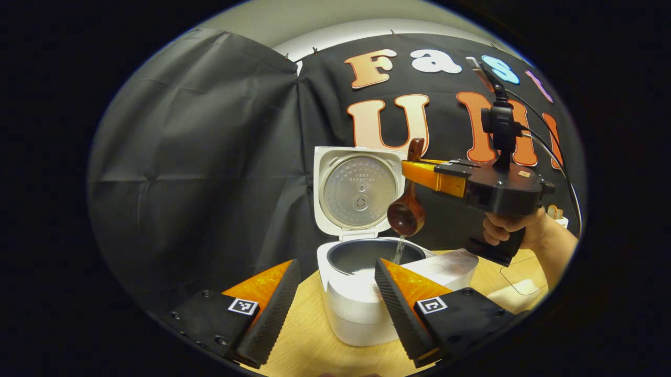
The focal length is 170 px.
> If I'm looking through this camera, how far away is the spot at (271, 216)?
61.8cm.
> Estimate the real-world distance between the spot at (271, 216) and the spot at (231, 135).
38.3cm.
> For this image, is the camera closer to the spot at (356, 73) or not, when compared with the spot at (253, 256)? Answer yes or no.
No.
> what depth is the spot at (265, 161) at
61.7cm.
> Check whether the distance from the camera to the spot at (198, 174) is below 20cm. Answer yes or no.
No.
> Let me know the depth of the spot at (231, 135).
48.4cm.
